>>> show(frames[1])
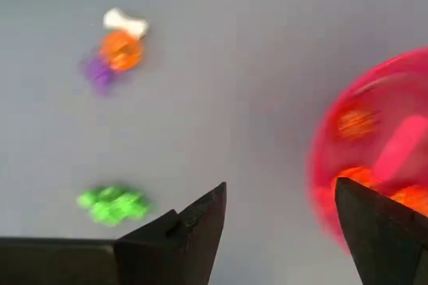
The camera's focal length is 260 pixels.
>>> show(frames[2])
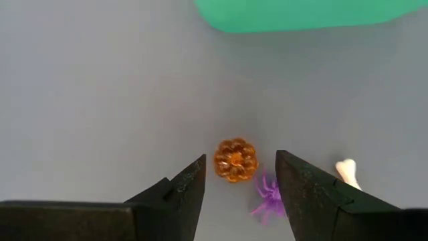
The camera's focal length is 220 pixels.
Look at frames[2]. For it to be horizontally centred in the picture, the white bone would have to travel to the left.
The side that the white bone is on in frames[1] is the left.
